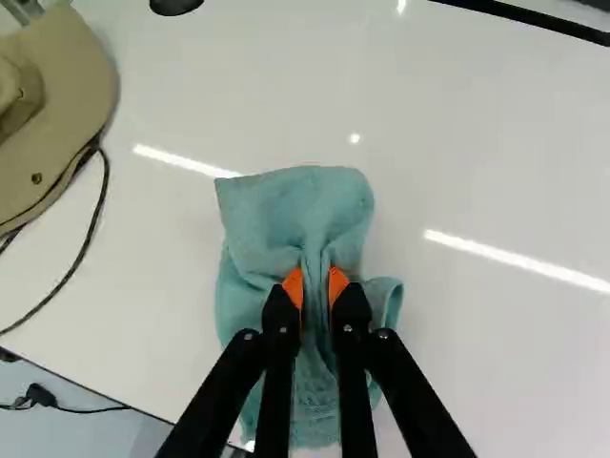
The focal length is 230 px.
I need the depth offset of the surface at x=111, y=62 relative to the surface at x=432, y=301, please. Round it.
Approx. 0.09 m
Along the viewing direction, how far away is the green towel at x=296, y=215? Round it.
Approx. 0.16 m
Estimate the distance from the camera to the surface at x=343, y=243. Round it.
Approx. 0.15 m
Which one is closer up, the surface at x=231, y=155 or the surface at x=512, y=47?
The surface at x=231, y=155
which is deeper the surface at x=92, y=207 or the surface at x=519, y=426
The surface at x=92, y=207
